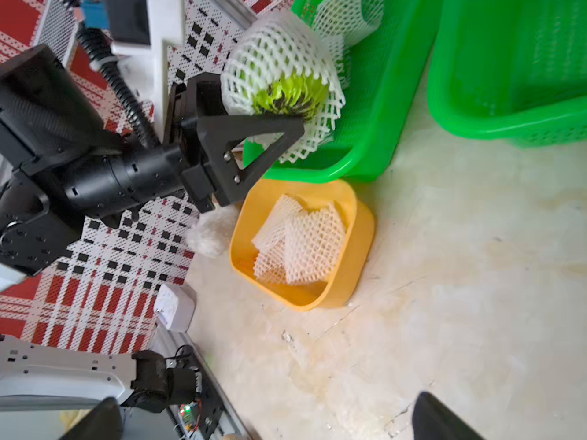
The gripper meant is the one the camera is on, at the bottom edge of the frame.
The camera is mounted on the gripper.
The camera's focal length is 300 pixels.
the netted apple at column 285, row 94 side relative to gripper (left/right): right
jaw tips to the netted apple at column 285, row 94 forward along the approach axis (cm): 17.8
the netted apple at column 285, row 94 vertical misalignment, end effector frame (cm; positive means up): 8.5
